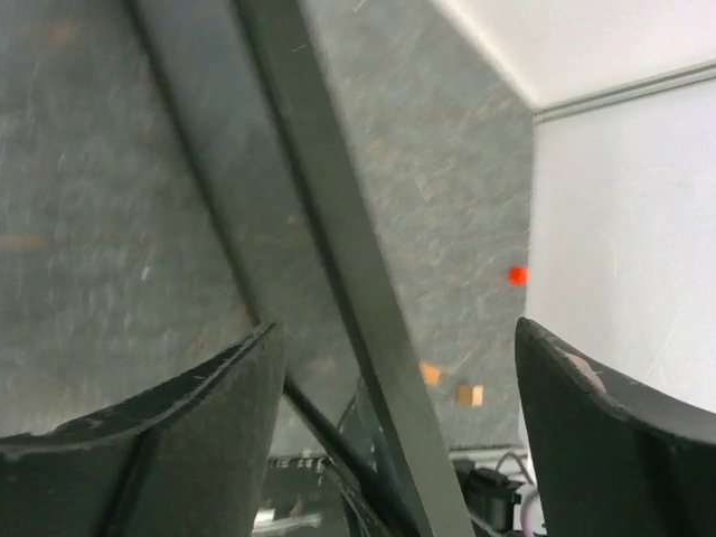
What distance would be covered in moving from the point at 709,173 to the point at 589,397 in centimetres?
94.6

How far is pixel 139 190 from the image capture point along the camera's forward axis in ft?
1.448

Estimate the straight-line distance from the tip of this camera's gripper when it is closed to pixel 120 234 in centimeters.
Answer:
35.5

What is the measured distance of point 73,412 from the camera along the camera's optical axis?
0.397m

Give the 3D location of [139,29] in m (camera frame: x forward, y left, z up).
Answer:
(0.446, 0.192, 0.211)

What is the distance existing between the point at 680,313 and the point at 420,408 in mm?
797

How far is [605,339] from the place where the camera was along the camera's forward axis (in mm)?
859

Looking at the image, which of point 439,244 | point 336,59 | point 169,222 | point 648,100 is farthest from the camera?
point 648,100

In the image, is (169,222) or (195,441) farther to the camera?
(169,222)

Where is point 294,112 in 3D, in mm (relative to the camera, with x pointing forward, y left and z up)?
(159, 20, 50)

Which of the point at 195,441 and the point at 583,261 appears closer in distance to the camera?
the point at 195,441

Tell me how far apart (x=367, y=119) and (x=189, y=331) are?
1.185ft

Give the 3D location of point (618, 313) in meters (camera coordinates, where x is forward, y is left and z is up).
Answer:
(0.854, -0.484, -0.084)

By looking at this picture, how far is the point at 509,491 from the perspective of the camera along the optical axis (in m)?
0.594

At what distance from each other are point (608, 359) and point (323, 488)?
0.582 meters

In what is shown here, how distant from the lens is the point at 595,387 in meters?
0.087

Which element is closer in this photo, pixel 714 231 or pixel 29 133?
pixel 29 133

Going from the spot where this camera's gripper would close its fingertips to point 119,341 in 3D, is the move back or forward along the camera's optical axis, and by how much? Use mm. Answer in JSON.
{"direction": "forward", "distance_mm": 275}

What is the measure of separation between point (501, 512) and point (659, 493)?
0.598 metres

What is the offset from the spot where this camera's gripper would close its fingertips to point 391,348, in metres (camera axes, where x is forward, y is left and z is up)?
(0.034, 0.000, -0.011)

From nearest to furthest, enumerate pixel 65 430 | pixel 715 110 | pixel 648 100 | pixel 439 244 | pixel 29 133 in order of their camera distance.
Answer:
pixel 65 430, pixel 29 133, pixel 439 244, pixel 715 110, pixel 648 100

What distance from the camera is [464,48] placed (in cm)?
83.7

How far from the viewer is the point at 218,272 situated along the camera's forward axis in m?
0.490

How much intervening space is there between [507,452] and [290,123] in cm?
85.9

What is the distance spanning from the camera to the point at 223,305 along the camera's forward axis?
491mm

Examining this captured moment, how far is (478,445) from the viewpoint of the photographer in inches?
31.51

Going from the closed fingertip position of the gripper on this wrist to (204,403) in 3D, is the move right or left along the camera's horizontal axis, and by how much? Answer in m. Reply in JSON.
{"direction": "left", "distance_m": 0.040}
